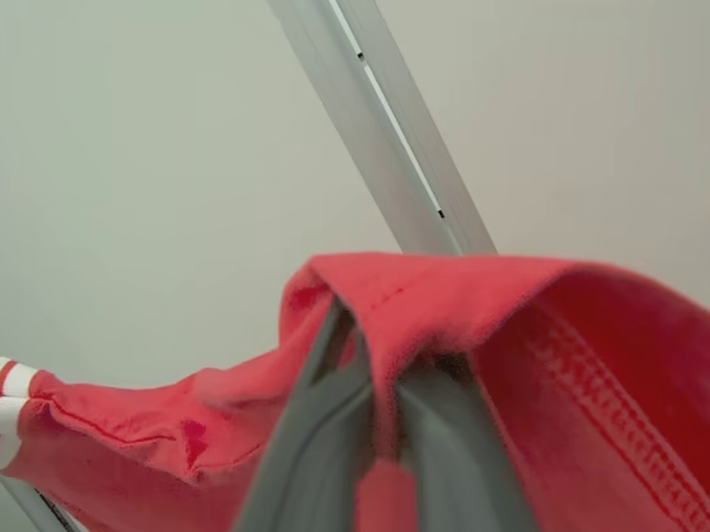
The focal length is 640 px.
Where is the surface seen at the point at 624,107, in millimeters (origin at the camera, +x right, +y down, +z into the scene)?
(166, -98, 389)

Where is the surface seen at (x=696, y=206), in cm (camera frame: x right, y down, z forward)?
(21.2, -3.7, 39.3)

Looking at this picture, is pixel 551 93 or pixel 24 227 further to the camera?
pixel 24 227

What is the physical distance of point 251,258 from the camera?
0.629 metres

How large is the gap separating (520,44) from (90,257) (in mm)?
574

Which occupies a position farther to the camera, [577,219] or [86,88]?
[86,88]

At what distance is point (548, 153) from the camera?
42.7 centimetres

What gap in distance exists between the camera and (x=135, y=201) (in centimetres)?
68.3

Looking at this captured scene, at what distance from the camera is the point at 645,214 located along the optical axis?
1.352 feet

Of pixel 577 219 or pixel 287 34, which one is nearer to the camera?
pixel 577 219

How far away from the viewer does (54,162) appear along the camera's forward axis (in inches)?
28.69

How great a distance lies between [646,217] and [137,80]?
0.462 meters

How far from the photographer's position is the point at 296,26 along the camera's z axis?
1.602ft

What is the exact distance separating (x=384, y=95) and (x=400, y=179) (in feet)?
0.217

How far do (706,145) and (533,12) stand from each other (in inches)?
5.19

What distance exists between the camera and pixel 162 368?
795 mm

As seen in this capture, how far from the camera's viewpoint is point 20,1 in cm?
64.1

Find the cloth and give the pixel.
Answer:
(702, 498)
